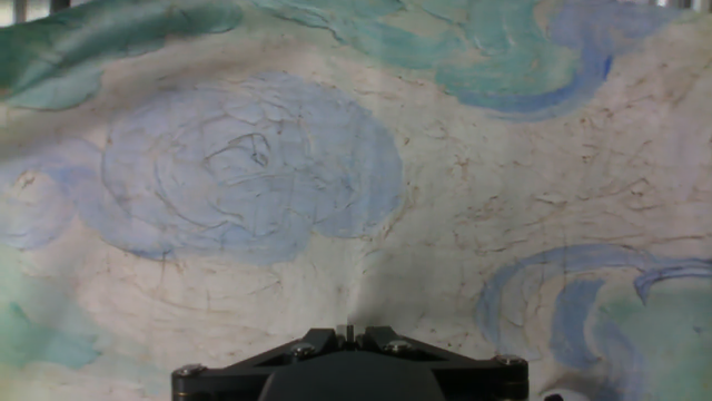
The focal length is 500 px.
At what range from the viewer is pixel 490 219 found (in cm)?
26.0

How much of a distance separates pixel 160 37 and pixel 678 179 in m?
0.27

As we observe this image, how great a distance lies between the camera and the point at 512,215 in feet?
0.85

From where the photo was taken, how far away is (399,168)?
258 millimetres

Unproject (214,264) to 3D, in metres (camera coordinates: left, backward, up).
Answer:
(0.075, -0.261, -0.036)

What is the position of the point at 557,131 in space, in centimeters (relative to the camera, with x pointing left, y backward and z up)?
(-10.1, -25.6, 3.2)

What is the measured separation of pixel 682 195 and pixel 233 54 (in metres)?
0.24

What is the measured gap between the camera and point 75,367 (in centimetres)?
26.6

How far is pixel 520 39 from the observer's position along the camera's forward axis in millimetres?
253

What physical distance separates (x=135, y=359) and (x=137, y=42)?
161 millimetres

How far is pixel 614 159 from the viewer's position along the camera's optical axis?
0.26 meters

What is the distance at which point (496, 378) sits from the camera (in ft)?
0.38

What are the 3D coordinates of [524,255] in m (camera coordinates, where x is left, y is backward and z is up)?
(-0.086, -0.261, -0.031)

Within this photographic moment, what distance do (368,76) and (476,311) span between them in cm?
13.4

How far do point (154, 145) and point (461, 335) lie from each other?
0.612 ft

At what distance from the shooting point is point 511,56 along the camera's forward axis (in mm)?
253

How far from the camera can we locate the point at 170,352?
265 millimetres

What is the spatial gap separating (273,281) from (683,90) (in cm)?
23.0
